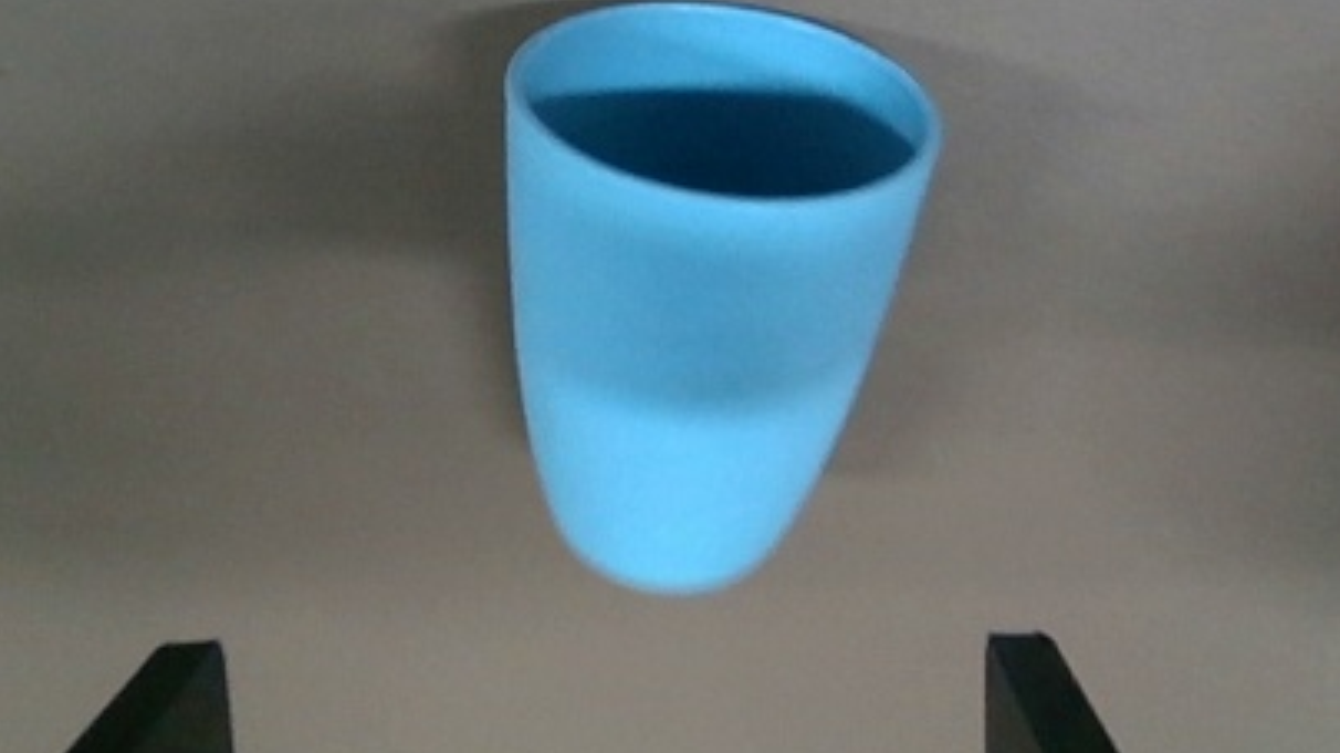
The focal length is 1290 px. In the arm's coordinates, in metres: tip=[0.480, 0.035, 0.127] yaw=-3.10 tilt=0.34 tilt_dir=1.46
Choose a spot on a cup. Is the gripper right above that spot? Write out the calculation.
Cup: pixel (721, 164)
Spot straight below the gripper: (648, 366)
Offset right in the picture ~ 0.012 m
Offset up in the picture ~ 0.014 m
Picture right, in the arm's axes = (cos(yaw), sin(yaw)) = (cos(-3.10), sin(-3.10)) = (-0.999, -0.042)
Picture up, in the arm's axes = (-sin(yaw), cos(yaw)) = (0.042, -0.999)
Move = offset right * picture right + offset up * picture up = 0.012 * (-0.999, -0.042) + 0.014 * (0.042, -0.999) = (-0.011, -0.014) m
Goal = tip + move = (0.480, 0.035) + (-0.011, -0.014) = (0.469, 0.021) m
Length of the move = sqrt((-0.011)**2 + (-0.014)**2) = 0.018 m
Lined up (within 0.02 m)? 0.018 < 0.02, so yes
